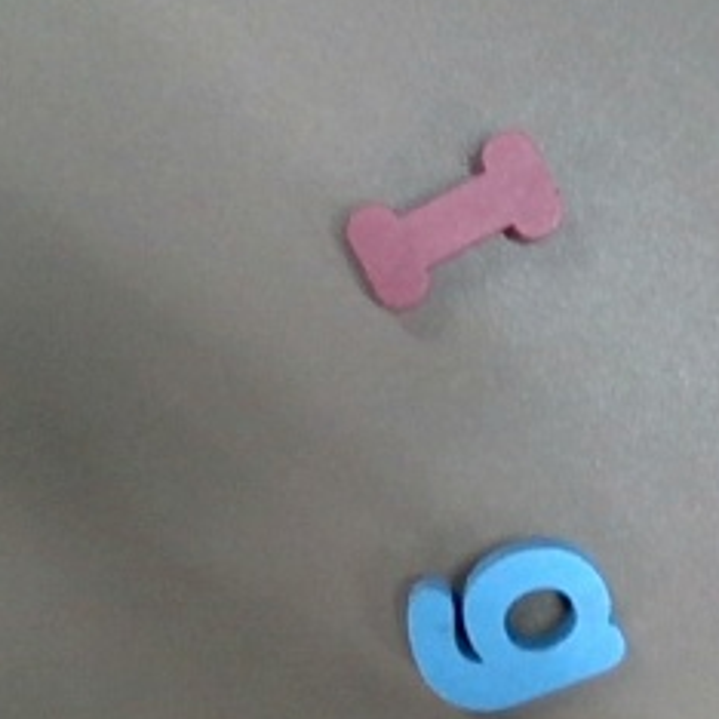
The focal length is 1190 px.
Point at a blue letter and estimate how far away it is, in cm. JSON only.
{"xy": [517, 622], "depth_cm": 19.3}
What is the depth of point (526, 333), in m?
0.190
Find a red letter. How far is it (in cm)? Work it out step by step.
Location: (453, 225)
Edges: (360, 272), (547, 172)
Size in the image = √((547 - 360)² + (272 - 172)²) = 212 px
Actual size ≈ 3.2 cm
Distance = focal length × actual size / size in the image = 1190 × 3.2 / 212 = 18.0 cm
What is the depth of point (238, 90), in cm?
18.2
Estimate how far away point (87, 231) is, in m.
0.183
